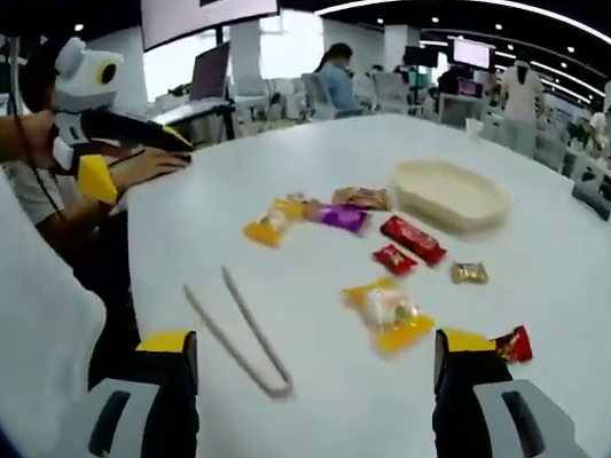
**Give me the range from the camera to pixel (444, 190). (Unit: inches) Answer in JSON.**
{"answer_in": 14.6}

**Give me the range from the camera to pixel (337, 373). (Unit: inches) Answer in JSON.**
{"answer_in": 6.1}

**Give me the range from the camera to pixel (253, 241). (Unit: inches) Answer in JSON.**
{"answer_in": 11.3}

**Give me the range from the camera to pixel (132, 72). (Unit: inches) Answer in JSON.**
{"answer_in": 101.0}

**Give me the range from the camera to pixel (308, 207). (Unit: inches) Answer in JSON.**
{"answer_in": 12.7}

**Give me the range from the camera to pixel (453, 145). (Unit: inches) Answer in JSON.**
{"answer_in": 24.7}

